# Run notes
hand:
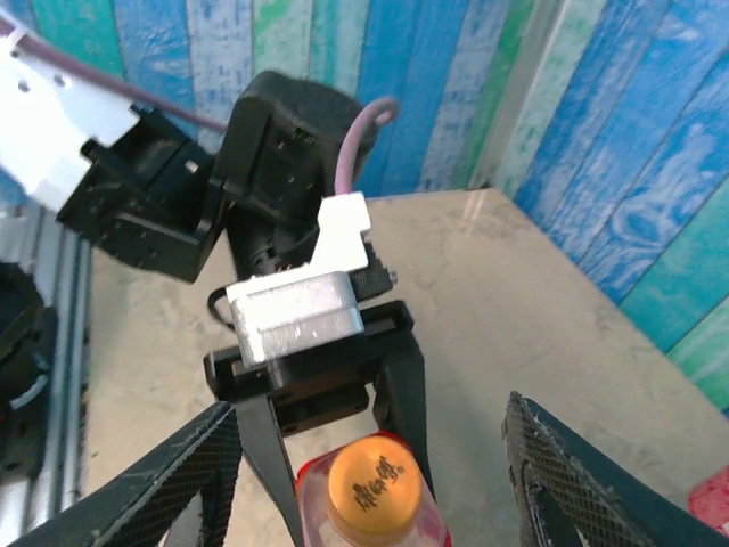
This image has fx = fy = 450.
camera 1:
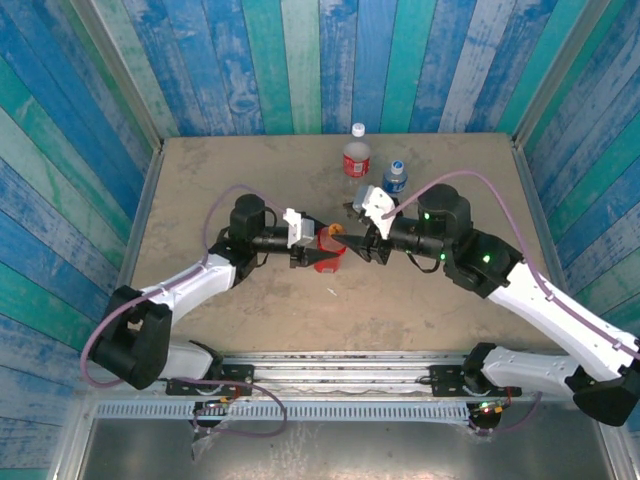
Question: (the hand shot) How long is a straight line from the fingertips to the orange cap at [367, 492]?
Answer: 1.9 inches.

